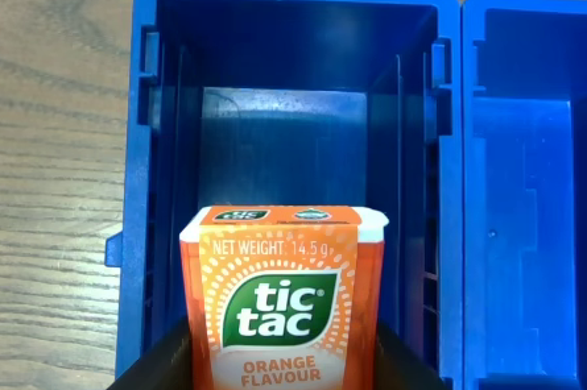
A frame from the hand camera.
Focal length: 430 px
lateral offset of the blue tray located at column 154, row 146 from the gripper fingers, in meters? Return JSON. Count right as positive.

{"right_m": -0.039}

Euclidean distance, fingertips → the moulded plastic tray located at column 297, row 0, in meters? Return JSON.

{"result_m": 0.097}

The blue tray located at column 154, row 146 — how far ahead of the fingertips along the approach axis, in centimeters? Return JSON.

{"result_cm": 4.7}

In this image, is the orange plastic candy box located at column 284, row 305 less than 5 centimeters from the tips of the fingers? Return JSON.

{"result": true}

